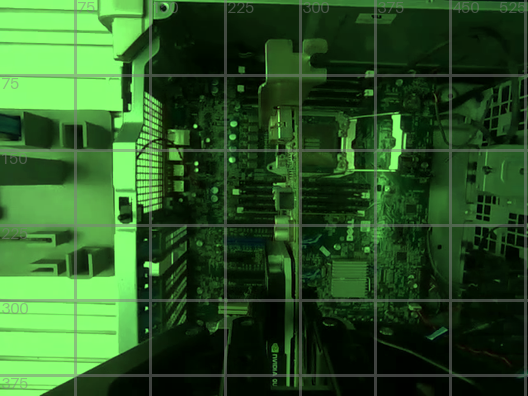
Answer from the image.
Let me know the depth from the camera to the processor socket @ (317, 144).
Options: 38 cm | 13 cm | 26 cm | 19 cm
38 cm
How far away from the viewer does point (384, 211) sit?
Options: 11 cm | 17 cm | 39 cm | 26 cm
39 cm
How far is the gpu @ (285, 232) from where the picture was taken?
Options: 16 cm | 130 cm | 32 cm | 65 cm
16 cm
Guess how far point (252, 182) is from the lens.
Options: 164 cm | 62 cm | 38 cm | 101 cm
38 cm
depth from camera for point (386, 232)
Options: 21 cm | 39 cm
39 cm
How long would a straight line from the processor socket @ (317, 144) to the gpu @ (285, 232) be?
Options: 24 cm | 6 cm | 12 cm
24 cm
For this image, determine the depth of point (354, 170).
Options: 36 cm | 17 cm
36 cm
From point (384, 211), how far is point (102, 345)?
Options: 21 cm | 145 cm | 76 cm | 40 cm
40 cm
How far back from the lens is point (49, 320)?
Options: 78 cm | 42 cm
42 cm
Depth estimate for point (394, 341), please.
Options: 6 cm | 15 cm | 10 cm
10 cm
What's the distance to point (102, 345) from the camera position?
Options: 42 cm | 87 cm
42 cm
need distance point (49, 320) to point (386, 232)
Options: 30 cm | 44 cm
44 cm
